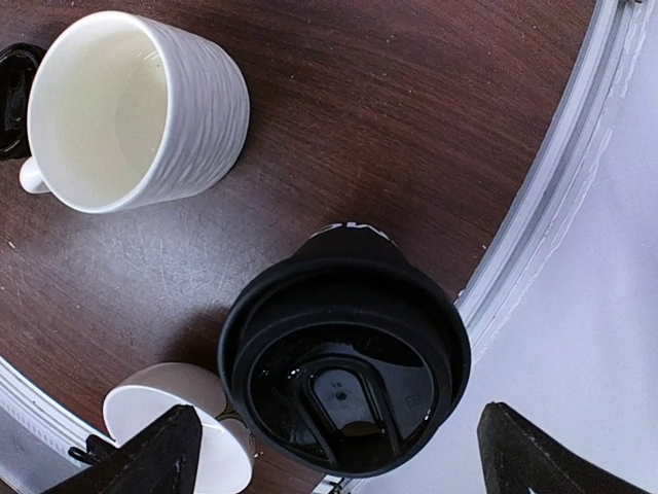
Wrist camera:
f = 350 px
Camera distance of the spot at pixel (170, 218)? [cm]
Estimated at 22 cm.

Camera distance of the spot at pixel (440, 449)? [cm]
Estimated at 25 cm.

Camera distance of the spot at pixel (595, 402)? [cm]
Estimated at 14 cm.

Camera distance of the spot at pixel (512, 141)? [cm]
Estimated at 19 cm.

